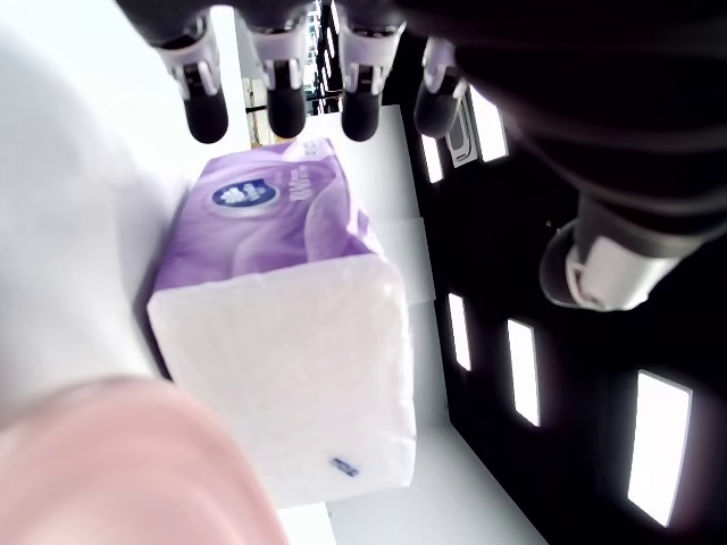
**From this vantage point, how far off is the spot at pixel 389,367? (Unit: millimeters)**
127 millimetres

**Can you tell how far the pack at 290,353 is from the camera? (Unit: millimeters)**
121 millimetres

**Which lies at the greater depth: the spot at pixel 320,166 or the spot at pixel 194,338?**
the spot at pixel 320,166

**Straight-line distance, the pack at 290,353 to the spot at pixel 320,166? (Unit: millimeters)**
88 millimetres

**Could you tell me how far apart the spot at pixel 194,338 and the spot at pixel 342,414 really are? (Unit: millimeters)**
48 millimetres

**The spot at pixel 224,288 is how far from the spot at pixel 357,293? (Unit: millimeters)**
32 millimetres

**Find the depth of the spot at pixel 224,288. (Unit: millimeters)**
112 millimetres

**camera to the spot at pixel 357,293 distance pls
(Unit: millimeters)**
114 millimetres

